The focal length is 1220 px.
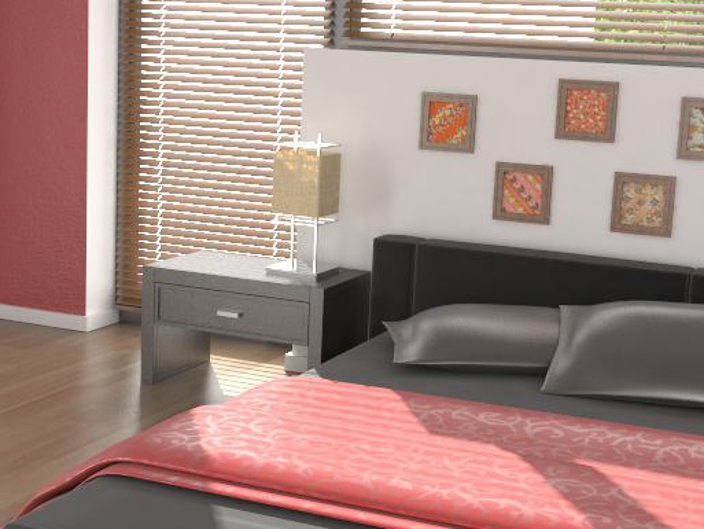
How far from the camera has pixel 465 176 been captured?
4.22 m

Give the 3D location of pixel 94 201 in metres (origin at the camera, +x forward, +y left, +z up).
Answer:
(5.04, 1.06, 0.26)

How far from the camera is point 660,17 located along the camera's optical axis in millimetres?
4146

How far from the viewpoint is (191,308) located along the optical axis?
167 inches

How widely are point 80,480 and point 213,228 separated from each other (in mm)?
2426

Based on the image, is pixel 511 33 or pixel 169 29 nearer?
pixel 511 33

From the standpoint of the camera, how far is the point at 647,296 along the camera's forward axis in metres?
3.83

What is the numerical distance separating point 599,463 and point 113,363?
7.94ft

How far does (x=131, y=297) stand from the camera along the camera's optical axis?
5207 millimetres

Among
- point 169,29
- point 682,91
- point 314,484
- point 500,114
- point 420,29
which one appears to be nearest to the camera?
point 314,484

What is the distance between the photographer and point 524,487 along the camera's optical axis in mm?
2416

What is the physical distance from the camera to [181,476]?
2.49 meters

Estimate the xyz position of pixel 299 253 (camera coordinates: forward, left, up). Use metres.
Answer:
(4.52, 0.19, 0.04)

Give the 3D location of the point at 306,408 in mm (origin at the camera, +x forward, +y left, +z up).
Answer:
(2963, 109, -350)

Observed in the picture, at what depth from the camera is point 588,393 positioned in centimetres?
324

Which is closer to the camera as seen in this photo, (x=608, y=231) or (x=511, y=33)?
(x=608, y=231)

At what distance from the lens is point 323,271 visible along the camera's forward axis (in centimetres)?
421

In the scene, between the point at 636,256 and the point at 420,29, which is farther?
the point at 420,29

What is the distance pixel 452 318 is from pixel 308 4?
1664mm

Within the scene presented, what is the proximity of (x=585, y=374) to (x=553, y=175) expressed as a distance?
1.02 metres

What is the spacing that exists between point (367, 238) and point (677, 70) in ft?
4.07

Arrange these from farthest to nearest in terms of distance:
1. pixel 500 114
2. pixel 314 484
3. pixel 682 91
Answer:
1. pixel 500 114
2. pixel 682 91
3. pixel 314 484

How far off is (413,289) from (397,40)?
3.33 ft
